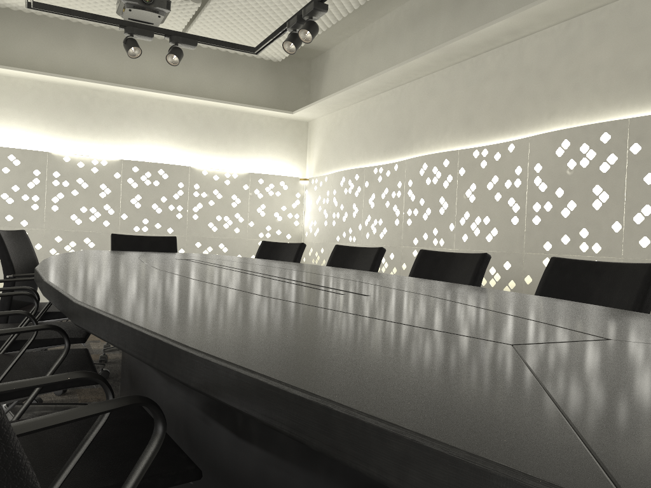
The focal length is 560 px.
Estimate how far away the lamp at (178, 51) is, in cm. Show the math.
Opposite edges: (180, 36), (174, 66)
Actual span: about 20.3 cm
Span in pixels = sqrt((180 - 174)^2 + (66 - 36)^2) = 31 px
Distance = focal length * actual span / span in pixels = 560 * 20.3 / 31 = 366.7 cm
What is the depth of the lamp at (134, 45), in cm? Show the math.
Opposite edges: (134, 26), (134, 58)
Actual span: about 20.3 cm
Span in pixels = 58 - 26 = 32 px
Distance = focal length * actual span / span in pixels = 560 * 20.3 / 32 = 355.2 cm
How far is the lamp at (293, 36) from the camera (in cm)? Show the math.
Opposite edges: (298, 11), (291, 54)
Actual span: about 26.1 cm
Span in pixels = sqrt((298 - 291)^2 + (54 - 11)^2) = 44 px
Distance = focal length * actual span / span in pixels = 560 * 26.1 / 44 = 332.2 cm
